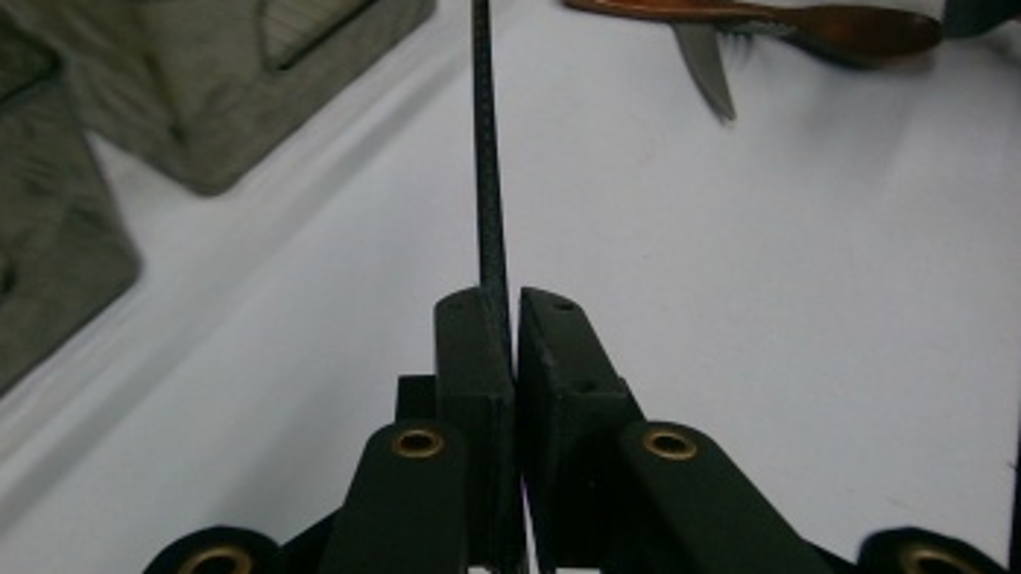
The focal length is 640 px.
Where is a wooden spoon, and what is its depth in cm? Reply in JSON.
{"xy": [864, 36], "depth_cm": 29.9}
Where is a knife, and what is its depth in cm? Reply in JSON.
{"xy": [694, 36], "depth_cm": 30.0}
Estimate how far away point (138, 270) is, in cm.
20.0
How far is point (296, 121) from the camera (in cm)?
23.6
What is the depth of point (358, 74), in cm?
25.8
